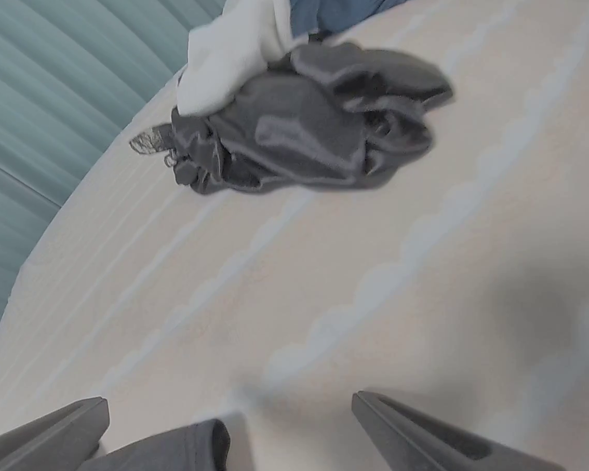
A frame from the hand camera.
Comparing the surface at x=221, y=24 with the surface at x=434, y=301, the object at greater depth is the surface at x=221, y=24.
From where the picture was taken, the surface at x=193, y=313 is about 6 in away.
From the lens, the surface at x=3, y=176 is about 36 in away.
